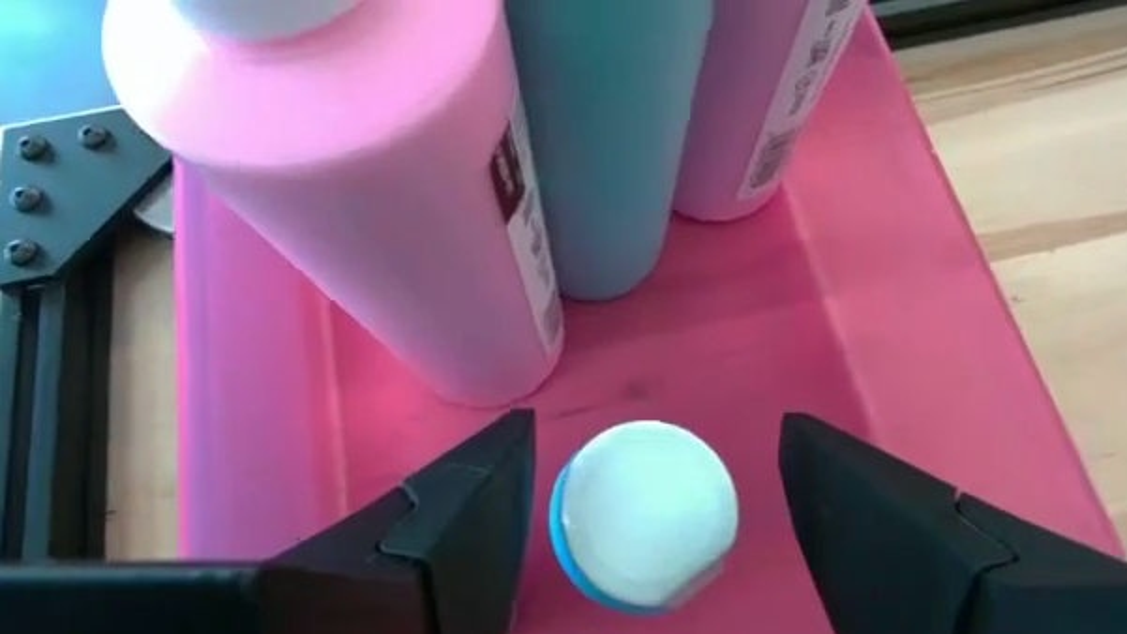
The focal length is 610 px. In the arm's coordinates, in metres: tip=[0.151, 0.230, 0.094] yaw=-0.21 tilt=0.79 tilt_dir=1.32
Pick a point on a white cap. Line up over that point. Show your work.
White cap: at (644, 511)
Where the gripper would land: (659, 448)
Error right in the image ~ -0.005 m
Error up in the image ~ -0.015 m
Image right, in the arm's axes = (cos(yaw), sin(yaw)) = (cos(-0.21), sin(-0.21)) = (0.978, -0.208)
Image up, in the arm's axes = (-sin(yaw), cos(yaw)) = (0.208, 0.978)
Move = error right * image right + error up * image up = -0.005 * (0.978, -0.208) + (-0.015) * (0.208, 0.978) = (-0.008, -0.014) m
Target = tip + move = (0.151, 0.230) + (-0.008, -0.014) = (0.143, 0.216) m
Length of the move = sqrt((-0.008)**2 + (-0.014)**2) = 0.016 m
Lined up before the move (within 0.02 m)? 0.016 < 0.02, so yes
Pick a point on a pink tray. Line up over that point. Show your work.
Pink tray: at (882, 282)
Where the gripper would land: (659, 448)
Error right in the image ~ 0.075 m
Error up in the image ~ 0.063 m
Image right, in the arm's axes = (cos(yaw), sin(yaw)) = (cos(-0.21), sin(-0.21)) = (0.978, -0.208)
Image up, in the arm's axes = (-sin(yaw), cos(yaw)) = (0.208, 0.978)
Move = error right * image right + error up * image up = 0.075 * (0.978, -0.208) + 0.063 * (0.208, 0.978) = (0.086, 0.046) m
Target = tip + move = (0.151, 0.230) + (0.086, 0.046) = (0.237, 0.276) m
Length of the move = sqrt(0.086**2 + 0.046**2) = 0.098 m
Lined up before the move (within 0.02 m)? 0.098 >= 0.02, so no
